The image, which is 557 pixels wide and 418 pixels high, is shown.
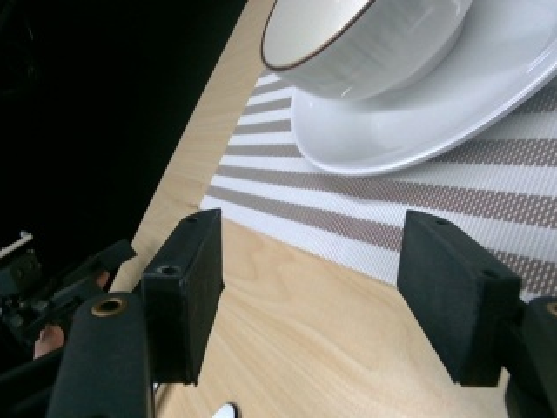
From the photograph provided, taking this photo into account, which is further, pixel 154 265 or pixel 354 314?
pixel 354 314

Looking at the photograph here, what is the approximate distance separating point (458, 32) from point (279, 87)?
0.649 ft

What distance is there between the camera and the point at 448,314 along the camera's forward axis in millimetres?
80

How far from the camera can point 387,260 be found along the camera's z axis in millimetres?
172

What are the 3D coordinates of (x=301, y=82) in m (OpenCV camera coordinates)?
(0.011, -0.060, 0.179)

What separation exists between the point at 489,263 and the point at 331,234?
13.8 centimetres

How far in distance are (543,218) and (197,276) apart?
118mm

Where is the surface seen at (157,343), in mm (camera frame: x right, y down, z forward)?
(-24, 26, 73)

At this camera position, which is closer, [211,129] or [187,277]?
[187,277]

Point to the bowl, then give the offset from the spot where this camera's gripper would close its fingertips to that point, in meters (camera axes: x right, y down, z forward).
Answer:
(359, 42), offset (0.024, -0.072, 0.037)

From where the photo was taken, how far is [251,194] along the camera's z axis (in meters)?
0.308

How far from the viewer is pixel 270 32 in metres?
0.216

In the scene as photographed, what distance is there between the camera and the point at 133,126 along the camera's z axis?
1.078m

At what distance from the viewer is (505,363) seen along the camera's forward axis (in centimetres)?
6.9

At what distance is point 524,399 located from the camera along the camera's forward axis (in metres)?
0.063

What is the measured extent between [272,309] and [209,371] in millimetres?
70

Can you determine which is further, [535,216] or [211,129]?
[211,129]

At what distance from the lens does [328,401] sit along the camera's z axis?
16.9 cm
